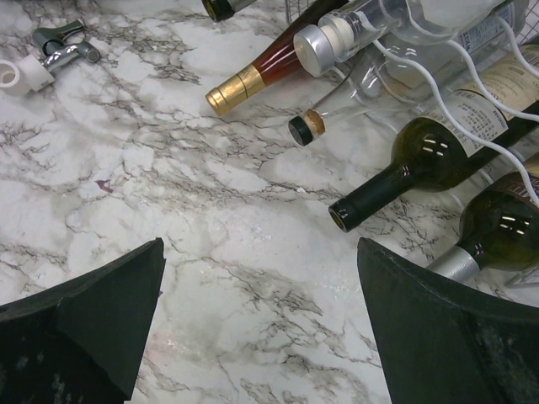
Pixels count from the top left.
Query: Excluding the object nearer the left edge of the view, which one remains, the amber bottle seen at (278, 62) or the dark green bottle seen at (433, 157)?
Result: the dark green bottle
Query: If you removed whichever of the amber bottle seen at (278, 62) or the dark green bottle seen at (433, 157) is further left in the image, which would remain?
Result: the dark green bottle
